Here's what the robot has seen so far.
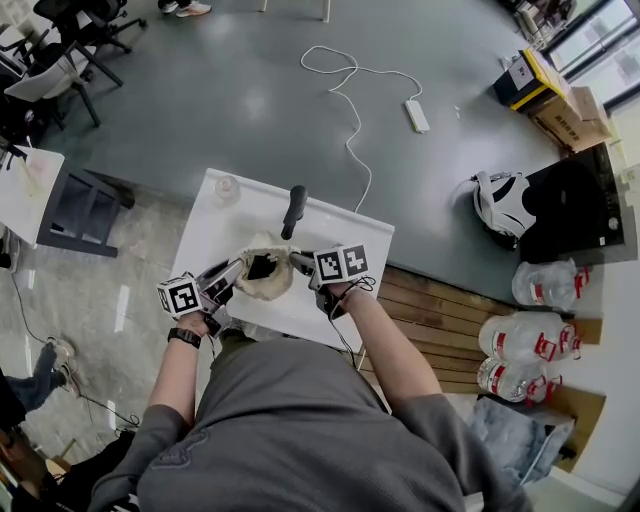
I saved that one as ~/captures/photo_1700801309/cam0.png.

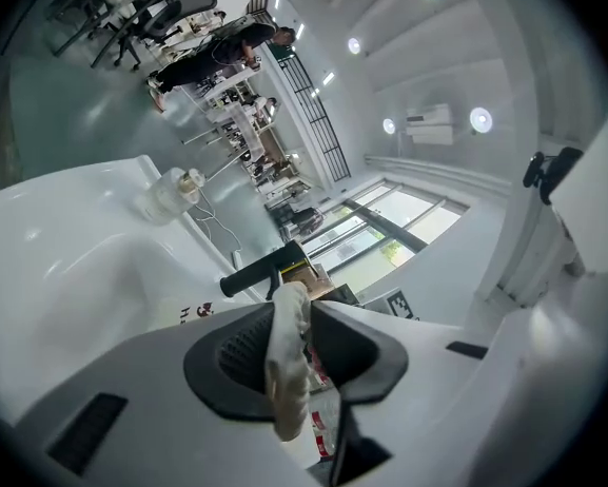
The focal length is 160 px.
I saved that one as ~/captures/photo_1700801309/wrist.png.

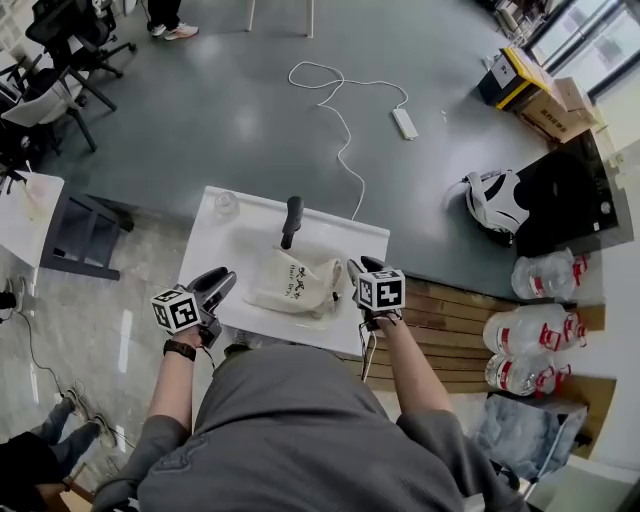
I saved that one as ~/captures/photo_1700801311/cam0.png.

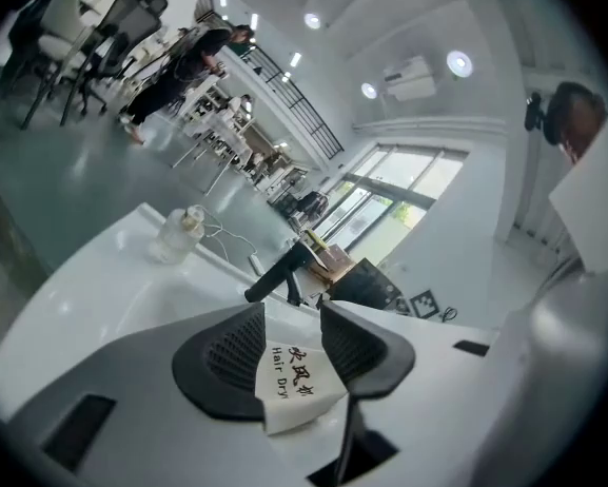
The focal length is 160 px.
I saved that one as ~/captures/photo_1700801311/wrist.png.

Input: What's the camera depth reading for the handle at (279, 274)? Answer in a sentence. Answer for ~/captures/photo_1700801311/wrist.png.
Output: The camera is separated from the handle at (279, 274) by 1.1 feet.
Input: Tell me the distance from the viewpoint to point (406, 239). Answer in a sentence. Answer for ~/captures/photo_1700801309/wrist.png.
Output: Point (406, 239) appears at a camera distance of 10.3 feet.
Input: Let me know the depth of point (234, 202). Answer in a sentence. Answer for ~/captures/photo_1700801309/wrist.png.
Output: In camera coordinates, point (234, 202) has a depth of 6.9 feet.
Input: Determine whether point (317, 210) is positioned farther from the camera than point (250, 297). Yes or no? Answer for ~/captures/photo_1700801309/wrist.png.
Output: yes
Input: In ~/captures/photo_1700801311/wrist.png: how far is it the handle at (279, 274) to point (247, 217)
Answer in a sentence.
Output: The vector from the handle at (279, 274) to point (247, 217) has a length of 6.8 feet.
